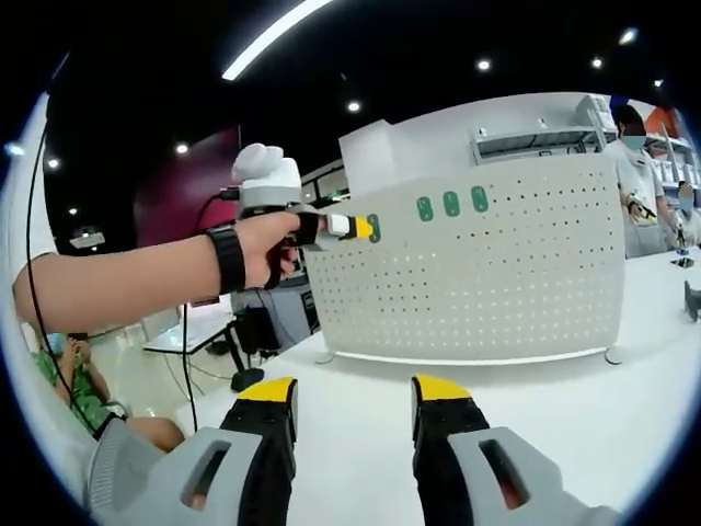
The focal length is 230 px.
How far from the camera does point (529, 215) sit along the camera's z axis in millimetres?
294

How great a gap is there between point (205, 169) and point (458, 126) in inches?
109.46

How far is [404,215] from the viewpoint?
0.418 meters

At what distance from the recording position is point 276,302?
2.453 meters

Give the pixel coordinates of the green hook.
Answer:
(376,227)

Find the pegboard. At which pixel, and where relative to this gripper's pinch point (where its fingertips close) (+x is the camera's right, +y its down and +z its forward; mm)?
(504, 274), offset (247, -49, 211)

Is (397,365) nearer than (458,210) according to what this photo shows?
No

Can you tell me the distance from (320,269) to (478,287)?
0.359 meters

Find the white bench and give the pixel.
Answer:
(570, 416)

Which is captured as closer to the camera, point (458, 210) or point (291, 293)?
point (458, 210)

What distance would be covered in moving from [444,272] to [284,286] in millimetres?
2349

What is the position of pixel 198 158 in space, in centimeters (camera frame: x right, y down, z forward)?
(-55.0, -39.7, 61.1)

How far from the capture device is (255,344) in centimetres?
253.5

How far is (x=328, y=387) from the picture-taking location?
1.449 feet

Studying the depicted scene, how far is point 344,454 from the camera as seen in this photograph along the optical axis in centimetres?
25.0

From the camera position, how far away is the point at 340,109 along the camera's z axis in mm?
2729

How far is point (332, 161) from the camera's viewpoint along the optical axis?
3.734m

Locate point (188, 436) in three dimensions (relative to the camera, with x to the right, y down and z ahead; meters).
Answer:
(-0.315, 0.317, 0.267)

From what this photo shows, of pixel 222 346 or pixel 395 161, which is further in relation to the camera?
pixel 222 346

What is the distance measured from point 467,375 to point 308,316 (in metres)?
2.116
